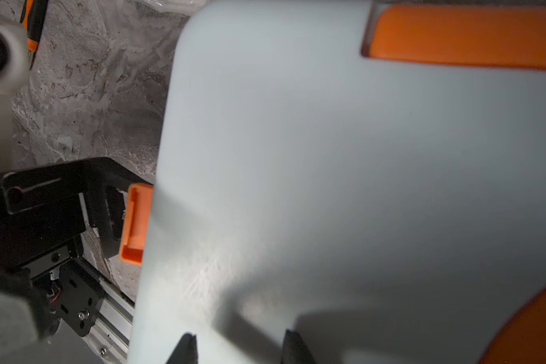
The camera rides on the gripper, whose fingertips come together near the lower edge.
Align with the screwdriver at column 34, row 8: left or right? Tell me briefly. Left, that's it.
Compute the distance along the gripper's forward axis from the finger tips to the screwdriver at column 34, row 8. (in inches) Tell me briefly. Still 13.0 in.
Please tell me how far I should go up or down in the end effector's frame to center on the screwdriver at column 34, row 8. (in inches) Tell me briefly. A correction of 5.3 in up.
